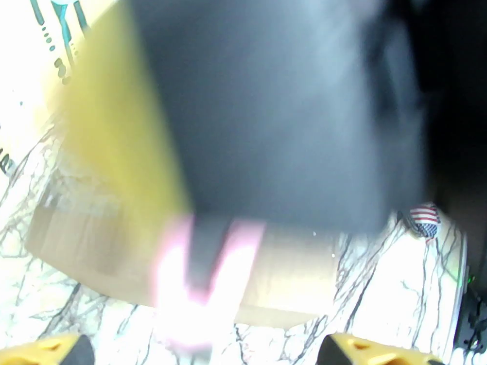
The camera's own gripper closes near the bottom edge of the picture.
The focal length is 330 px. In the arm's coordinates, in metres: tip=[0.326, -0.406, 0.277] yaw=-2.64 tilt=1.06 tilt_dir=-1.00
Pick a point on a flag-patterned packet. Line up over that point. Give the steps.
Flag-patterned packet: pixel (424, 220)
Where the gripper would land: (189, 341)
Offset right in the image ≈ 0.272 m
Offset up in the image ≈ 0.137 m
Image right, in the arm's axes = (cos(yaw), sin(yaw)) = (cos(-2.64), sin(-2.64)) = (-0.877, -0.481)
Image up, in the arm's axes = (-sin(yaw), cos(yaw)) = (0.481, -0.877)
Move = offset right × image right + offset up × image up = 0.272 × (-0.877, -0.481) + 0.137 × (0.481, -0.877) = (-0.173, -0.251) m
Target = tip + move = (0.326, -0.406) + (-0.173, -0.251) = (0.153, -0.657) m
Distance to move = √((-0.173)² + (-0.251)²) = 0.305 m
Lined up to begin with (within 0.02 m)? 0.305 ≥ 0.02, so no
